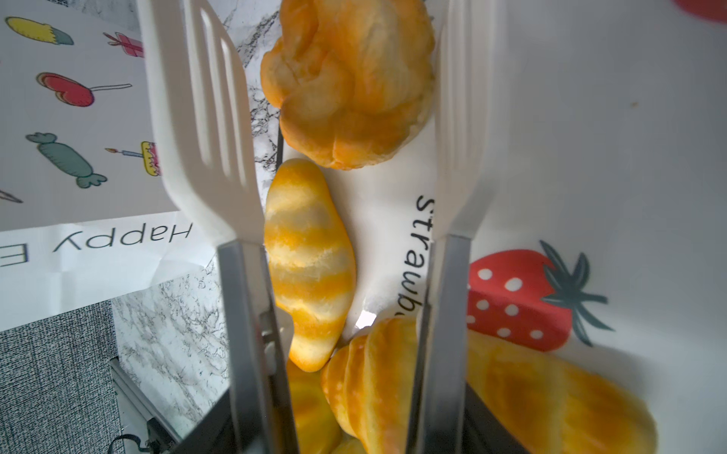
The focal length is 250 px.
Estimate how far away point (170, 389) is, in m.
0.39
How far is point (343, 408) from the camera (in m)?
0.14
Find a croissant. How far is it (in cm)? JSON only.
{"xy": [309, 248], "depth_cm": 14.4}
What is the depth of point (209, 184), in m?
0.07
